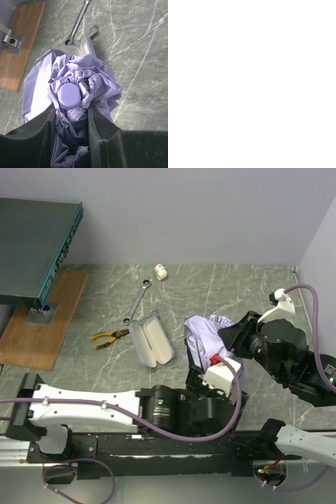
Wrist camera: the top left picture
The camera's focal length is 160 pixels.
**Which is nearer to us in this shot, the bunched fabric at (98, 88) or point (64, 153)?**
point (64, 153)

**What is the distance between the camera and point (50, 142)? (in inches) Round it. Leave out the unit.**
4

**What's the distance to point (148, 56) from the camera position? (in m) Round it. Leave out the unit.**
0.46

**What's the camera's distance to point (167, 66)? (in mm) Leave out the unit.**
425

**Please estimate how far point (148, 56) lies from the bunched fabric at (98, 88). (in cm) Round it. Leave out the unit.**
37

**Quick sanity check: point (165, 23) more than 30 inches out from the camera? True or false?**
false

